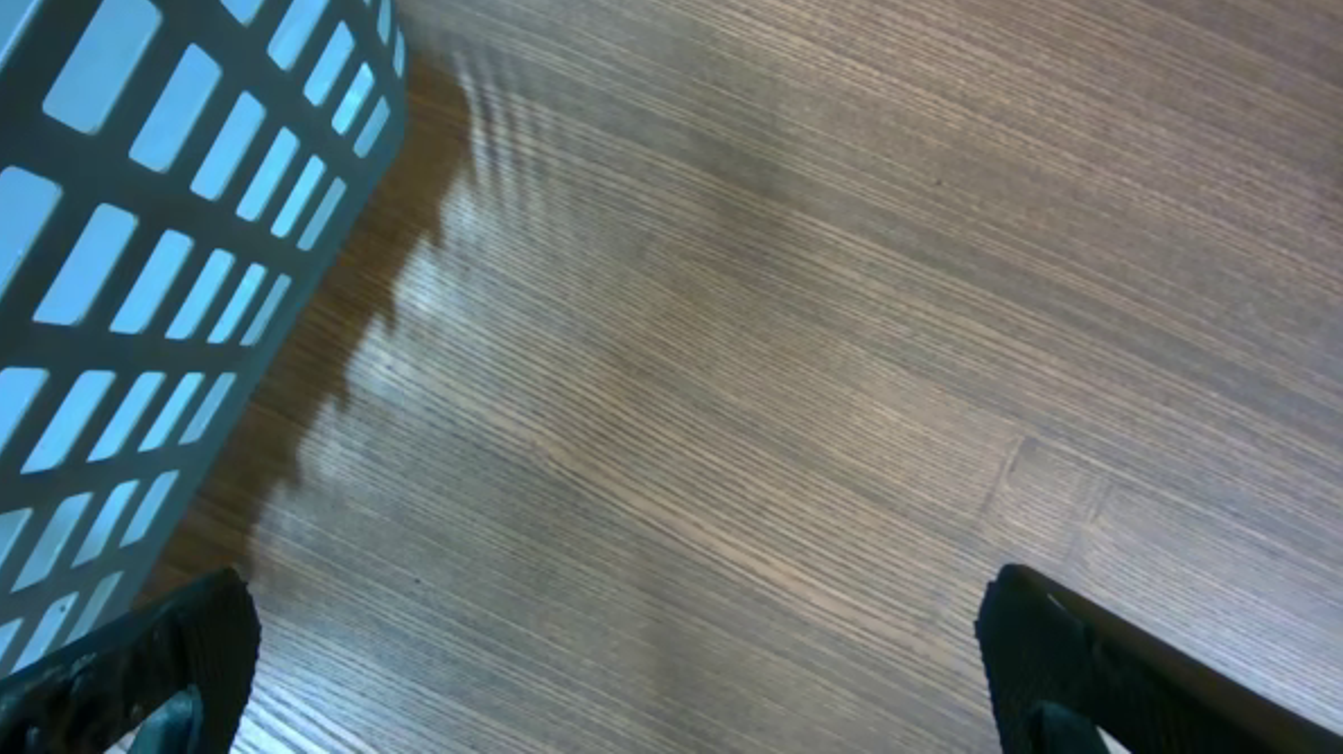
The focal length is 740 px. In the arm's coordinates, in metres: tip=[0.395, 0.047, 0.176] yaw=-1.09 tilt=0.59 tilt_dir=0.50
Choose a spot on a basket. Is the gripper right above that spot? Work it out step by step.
Basket: pixel (102, 211)
Spot straight below the gripper: (626, 501)
Offset right in the picture ≈ -0.102 m
Offset up in the picture ≈ 0.066 m
Picture right, in the arm's axes = (cos(yaw), sin(yaw)) = (cos(-1.09), sin(-1.09)) = (0.462, -0.887)
Picture up, in the arm's axes = (-sin(yaw), cos(yaw)) = (0.887, 0.462)
Move = offset right × picture right + offset up × picture up = -0.102 × (0.462, -0.887) + 0.066 × (0.887, 0.462) = (0.011, 0.121) m
New position = tip + move = (0.395, 0.047) + (0.011, 0.121) = (0.406, 0.168) m
Distance to move = √(0.011² + 0.121²) = 0.121 m
Lined up (within 0.02 m)? 0.121 ≥ 0.02, so no
